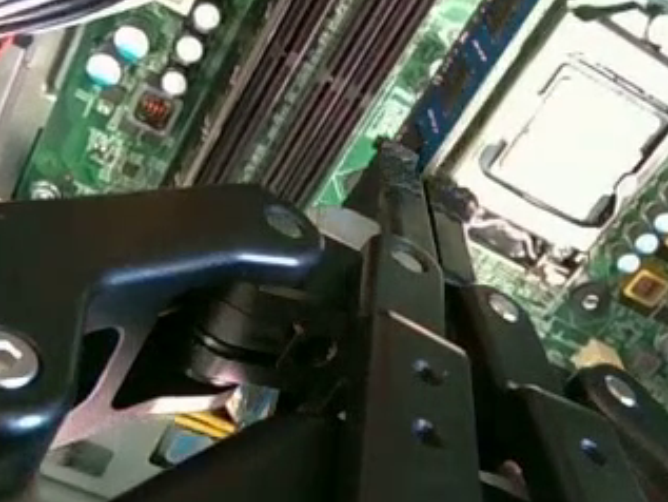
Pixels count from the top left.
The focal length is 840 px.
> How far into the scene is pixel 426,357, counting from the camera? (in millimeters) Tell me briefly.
Pixel 426,357 appears at a camera distance of 96mm.
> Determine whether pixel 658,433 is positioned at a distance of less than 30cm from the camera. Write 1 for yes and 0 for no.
1
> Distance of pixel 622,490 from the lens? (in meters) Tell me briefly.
The camera is separated from pixel 622,490 by 0.09m.
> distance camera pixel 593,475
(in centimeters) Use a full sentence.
Relative to the camera, pixel 593,475 sits at a depth of 9cm.
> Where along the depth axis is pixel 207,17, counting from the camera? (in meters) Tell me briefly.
In this image, the depth of pixel 207,17 is roughly 0.18m.
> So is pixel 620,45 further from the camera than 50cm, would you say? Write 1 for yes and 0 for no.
0
